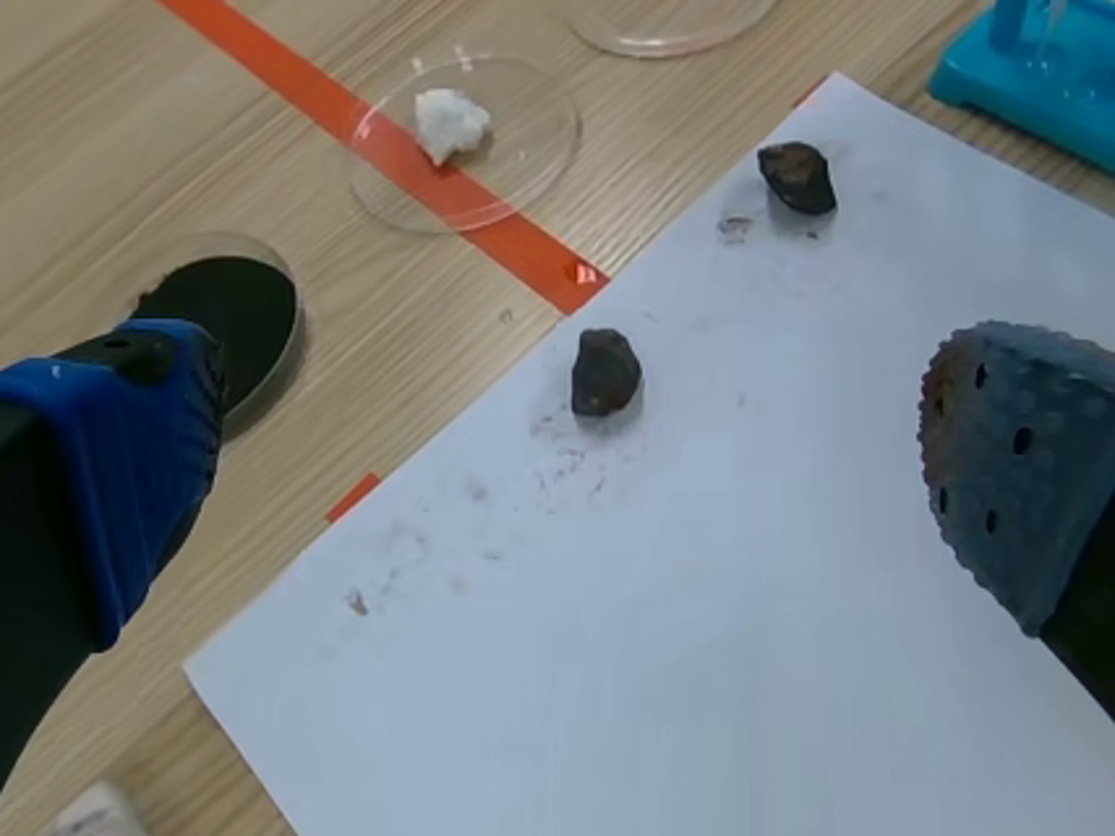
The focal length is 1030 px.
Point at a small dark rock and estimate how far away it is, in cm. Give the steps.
Pixel: (795, 168)
Edge pixels: (787, 144), (804, 212)
Size in the image = √((804 - 787)² + (212 - 144)²) = 70 px
Real size ≈ 2.3 cm
Distance = focal length · real size / size in the image = 1030 · 2.3 / 70 = 33.8 cm
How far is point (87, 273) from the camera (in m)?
0.405
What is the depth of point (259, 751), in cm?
28.5
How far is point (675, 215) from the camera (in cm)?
35.3
